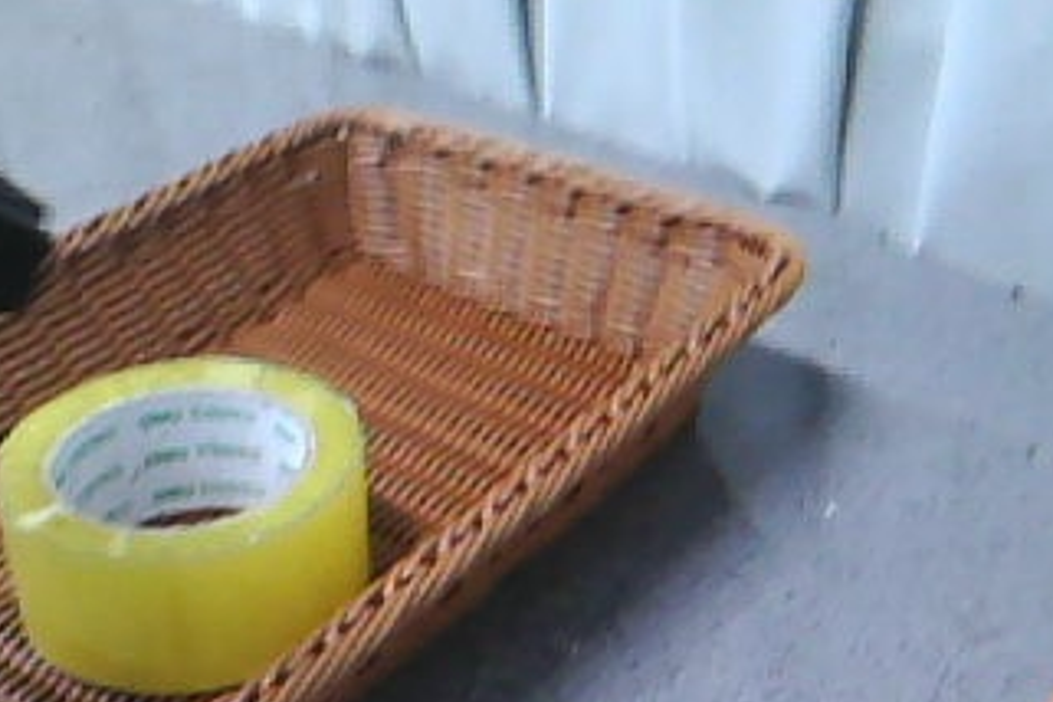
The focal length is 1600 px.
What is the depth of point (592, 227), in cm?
63.0
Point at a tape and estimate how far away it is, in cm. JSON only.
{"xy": [136, 480], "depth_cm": 52.3}
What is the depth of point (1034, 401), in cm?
62.5
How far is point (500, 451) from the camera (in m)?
0.579
